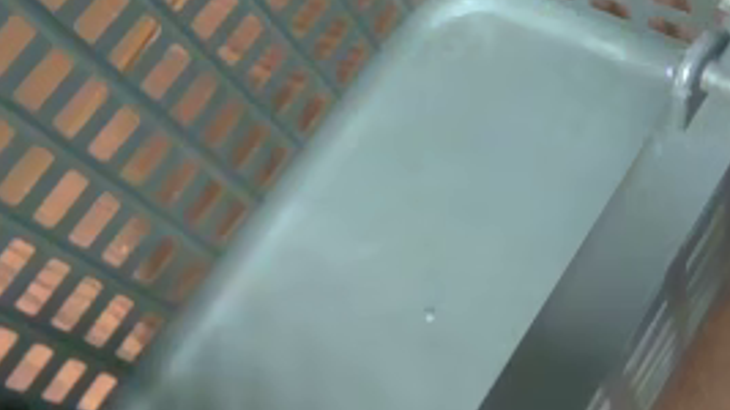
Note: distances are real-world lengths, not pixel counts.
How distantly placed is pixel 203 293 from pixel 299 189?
0.238 ft

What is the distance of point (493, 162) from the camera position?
0.454 metres

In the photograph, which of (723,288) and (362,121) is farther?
(362,121)

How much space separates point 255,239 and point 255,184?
0.029m

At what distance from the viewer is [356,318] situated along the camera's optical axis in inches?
17.59

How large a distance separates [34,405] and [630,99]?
31.8 cm

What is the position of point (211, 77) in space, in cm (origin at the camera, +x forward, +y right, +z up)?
(43.5, -7.3, 6.2)

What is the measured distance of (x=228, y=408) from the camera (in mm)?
452

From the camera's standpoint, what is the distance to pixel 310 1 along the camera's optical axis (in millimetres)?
452

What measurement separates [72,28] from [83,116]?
0.138ft

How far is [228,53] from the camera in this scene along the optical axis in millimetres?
435

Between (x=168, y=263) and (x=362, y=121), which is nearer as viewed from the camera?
(x=168, y=263)

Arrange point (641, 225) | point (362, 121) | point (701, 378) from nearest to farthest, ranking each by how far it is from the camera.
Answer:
point (641, 225) < point (701, 378) < point (362, 121)

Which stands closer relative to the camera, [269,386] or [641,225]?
[641,225]

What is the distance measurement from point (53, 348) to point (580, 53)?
0.294 metres

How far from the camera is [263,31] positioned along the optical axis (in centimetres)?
43.6

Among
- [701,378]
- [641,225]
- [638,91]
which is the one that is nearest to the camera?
[641,225]

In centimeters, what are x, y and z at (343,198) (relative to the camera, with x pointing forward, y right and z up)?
(47.7, -1.1, 0.4)

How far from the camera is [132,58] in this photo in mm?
393

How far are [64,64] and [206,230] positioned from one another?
125 millimetres

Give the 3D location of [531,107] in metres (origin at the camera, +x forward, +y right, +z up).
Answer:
(0.459, 0.088, 0.051)

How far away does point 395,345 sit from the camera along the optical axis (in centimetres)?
43.3

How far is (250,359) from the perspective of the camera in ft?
1.505
